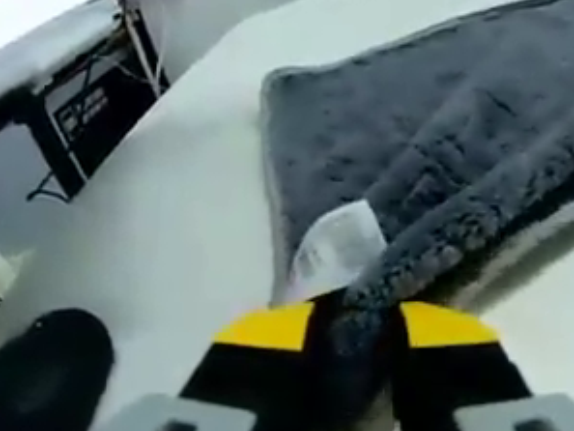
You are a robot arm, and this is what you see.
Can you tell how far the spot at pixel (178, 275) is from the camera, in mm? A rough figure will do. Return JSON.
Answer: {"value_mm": 236}
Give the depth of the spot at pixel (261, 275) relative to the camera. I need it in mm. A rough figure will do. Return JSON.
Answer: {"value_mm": 210}
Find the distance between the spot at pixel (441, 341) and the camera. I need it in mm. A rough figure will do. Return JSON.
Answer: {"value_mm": 89}
